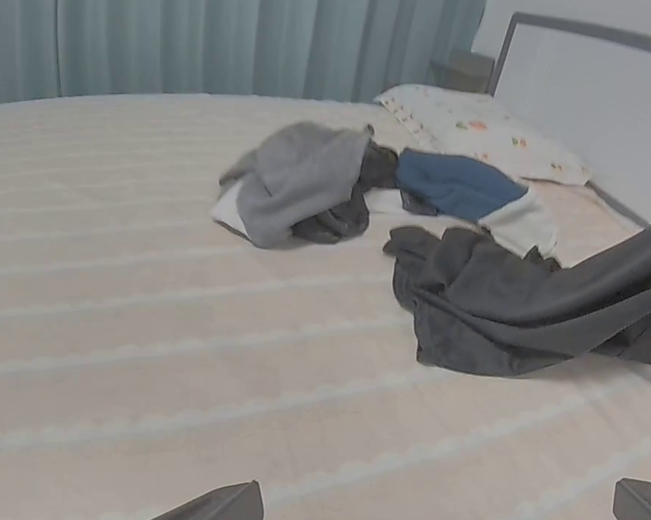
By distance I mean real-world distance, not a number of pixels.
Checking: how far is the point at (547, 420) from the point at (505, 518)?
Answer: Approx. 11.3 cm
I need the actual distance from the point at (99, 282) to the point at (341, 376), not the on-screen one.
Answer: Approx. 29.0 cm
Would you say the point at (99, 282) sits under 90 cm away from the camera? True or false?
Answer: True
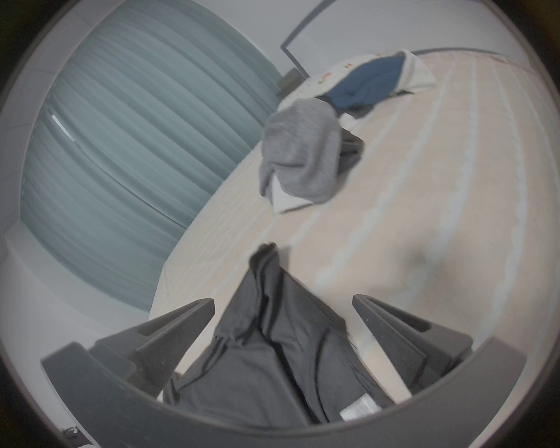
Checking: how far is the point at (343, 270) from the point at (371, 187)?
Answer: Approx. 11.6 cm
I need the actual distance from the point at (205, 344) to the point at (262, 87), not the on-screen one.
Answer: Approx. 173.0 cm
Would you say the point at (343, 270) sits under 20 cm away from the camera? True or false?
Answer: True
